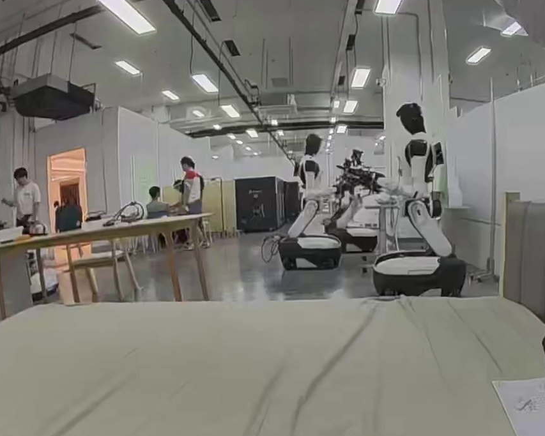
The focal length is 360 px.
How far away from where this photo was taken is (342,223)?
526.1cm

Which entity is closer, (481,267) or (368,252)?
(481,267)

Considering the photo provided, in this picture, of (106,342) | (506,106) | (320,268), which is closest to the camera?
(106,342)

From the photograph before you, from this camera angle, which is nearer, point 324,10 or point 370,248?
point 370,248

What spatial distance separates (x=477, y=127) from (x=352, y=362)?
11.486ft

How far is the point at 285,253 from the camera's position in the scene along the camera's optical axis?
4043 millimetres

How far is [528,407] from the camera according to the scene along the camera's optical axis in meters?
0.420

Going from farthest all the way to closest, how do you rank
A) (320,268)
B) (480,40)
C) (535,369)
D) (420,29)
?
(480,40)
(420,29)
(320,268)
(535,369)

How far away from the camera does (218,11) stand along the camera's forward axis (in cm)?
733.7

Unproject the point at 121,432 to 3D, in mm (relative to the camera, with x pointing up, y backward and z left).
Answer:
(-328, -495, 266)

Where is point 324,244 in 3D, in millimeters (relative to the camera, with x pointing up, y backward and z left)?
(-287, -4002, -579)

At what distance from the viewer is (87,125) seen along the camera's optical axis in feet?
23.459

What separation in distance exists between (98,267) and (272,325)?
281.6 centimetres

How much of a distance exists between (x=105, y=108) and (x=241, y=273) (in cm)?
518.9

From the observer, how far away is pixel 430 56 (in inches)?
220.87

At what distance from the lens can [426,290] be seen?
240.3cm

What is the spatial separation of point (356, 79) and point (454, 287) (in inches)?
234.89

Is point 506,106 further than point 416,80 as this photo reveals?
No

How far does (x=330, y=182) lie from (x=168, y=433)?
384.8cm

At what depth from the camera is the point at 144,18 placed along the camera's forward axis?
438.9cm

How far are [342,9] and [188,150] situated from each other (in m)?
4.570

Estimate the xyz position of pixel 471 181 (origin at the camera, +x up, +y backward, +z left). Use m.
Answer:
(0.471, -3.484, -2.073)

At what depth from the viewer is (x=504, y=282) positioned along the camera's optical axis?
1.060 m
